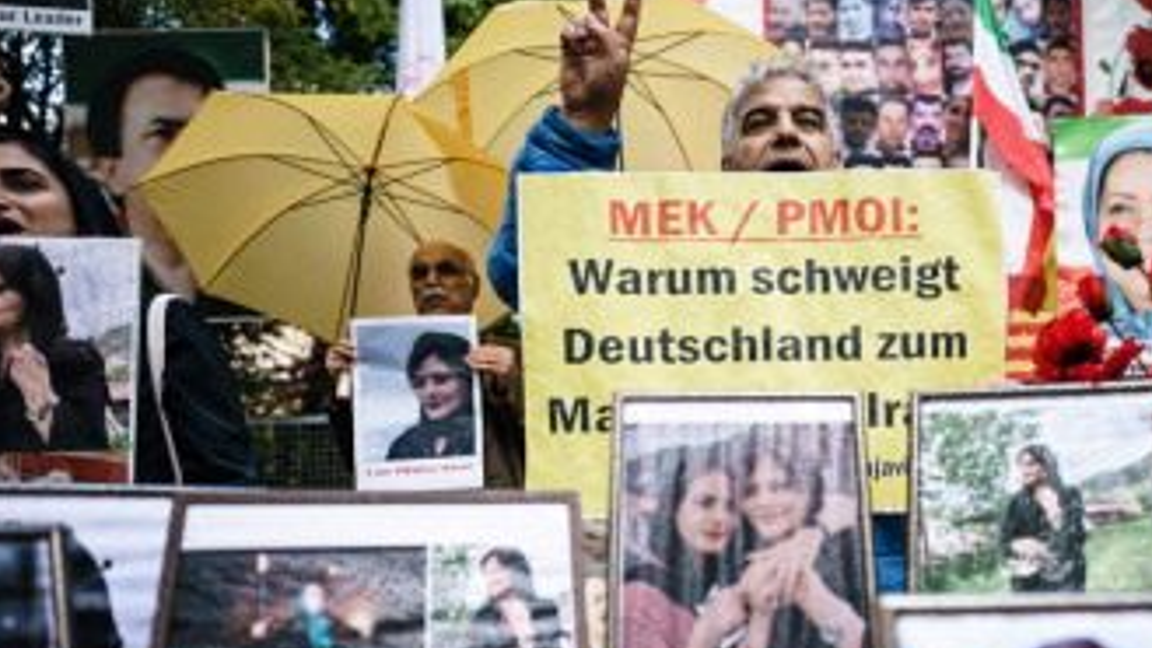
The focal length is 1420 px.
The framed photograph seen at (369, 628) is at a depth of 121.9 cm.
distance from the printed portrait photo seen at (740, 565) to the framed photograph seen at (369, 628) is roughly 33.1 cm
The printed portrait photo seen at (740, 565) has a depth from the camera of 129.7 cm.
